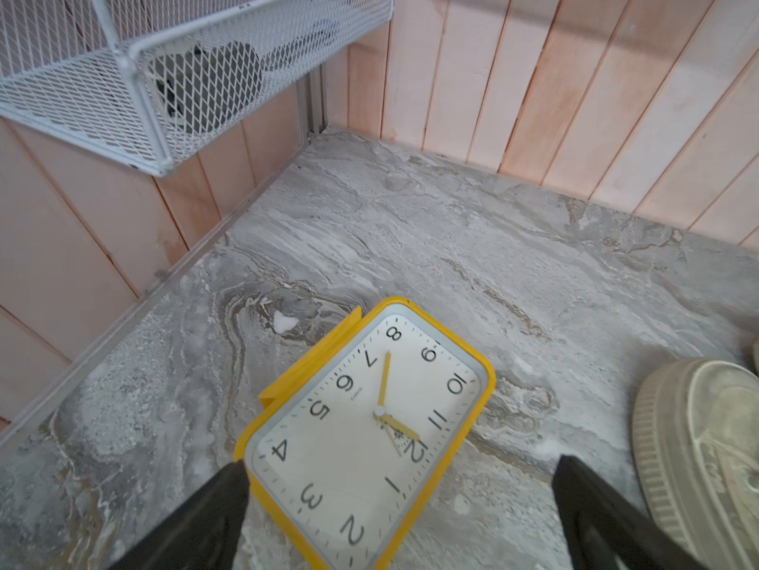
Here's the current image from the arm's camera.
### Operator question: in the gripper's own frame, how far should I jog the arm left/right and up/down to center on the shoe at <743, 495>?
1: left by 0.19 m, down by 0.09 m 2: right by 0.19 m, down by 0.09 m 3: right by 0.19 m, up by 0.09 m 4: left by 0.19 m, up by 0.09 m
2

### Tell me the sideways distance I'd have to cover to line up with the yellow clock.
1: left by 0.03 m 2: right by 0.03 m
1

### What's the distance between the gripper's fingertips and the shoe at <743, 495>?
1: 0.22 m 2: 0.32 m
1

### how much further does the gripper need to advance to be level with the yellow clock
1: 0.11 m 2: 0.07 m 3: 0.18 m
2

